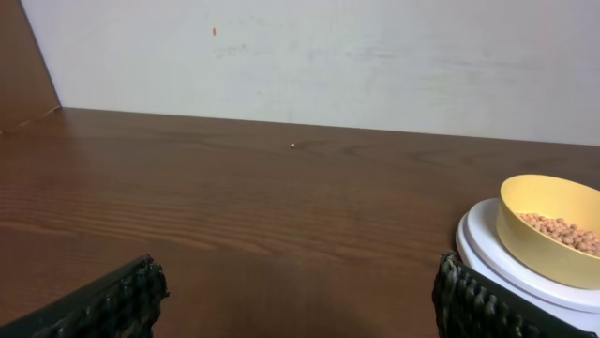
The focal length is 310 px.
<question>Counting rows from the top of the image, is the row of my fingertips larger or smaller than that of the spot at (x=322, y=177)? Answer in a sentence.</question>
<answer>The row number is larger for the fingertips.</answer>
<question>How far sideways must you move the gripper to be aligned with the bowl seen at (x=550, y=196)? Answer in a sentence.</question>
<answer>Compared with the fingertips, the bowl sits off to the side by 0.26 metres right.</answer>
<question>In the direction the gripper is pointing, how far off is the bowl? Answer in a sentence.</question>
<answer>The bowl lies ahead of the gripper tips, along the gripper axis, by 0.20 metres.</answer>
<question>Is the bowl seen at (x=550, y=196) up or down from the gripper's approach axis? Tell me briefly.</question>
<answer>It's down in the gripper's frame.</answer>
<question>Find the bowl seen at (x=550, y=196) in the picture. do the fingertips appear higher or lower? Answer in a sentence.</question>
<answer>In the picture, the fingertips appear lower than the bowl seen at (x=550, y=196).</answer>
